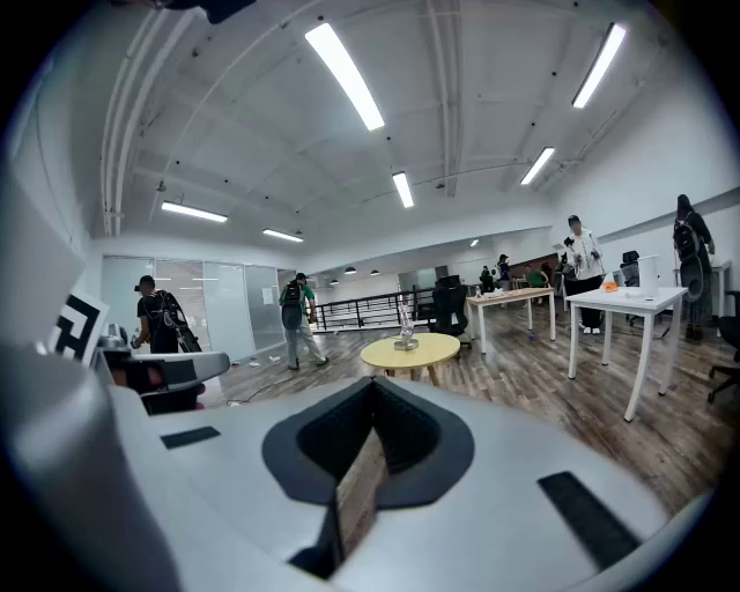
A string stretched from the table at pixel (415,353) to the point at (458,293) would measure 1.66m.
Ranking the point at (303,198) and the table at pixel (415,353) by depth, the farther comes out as the point at (303,198).
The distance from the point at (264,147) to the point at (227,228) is 2.61m.
